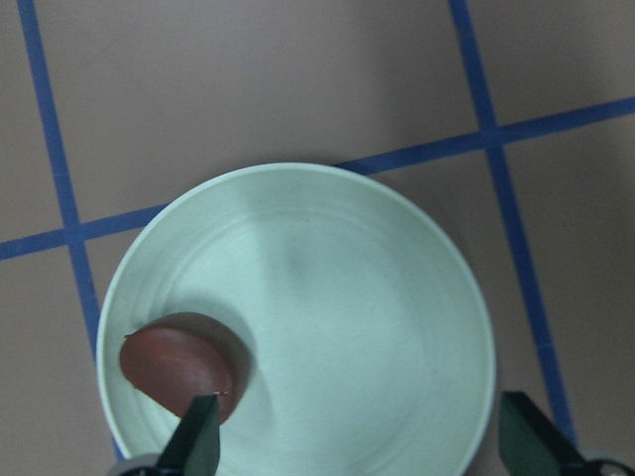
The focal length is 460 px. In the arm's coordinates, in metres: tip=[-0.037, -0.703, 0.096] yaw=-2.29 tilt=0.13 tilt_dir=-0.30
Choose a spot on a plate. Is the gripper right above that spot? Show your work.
Plate: at (351, 299)
Spot straight below the gripper: (352, 347)
Gap right in the picture ≈ 0.000 m
Gap up in the picture ≈ 0.026 m
Picture right, in the arm's axes = (cos(yaw), sin(yaw)) = (cos(-2.29), sin(-2.29)) = (-0.659, -0.752)
Picture up, in the arm's axes = (-sin(yaw), cos(yaw)) = (0.752, -0.659)
Move = gap right × picture right + gap up × picture up = 0.000 × (-0.659, -0.752) + 0.026 × (0.752, -0.659) = (0.020, -0.017) m
New position = tip + move = (-0.037, -0.703) + (0.020, -0.017) = (-0.017, -0.720) m
Length of the move = √(0.020² + (-0.017)²) = 0.026 m
Lined up (within 0.02 m)? 0.026 ≥ 0.02, so no
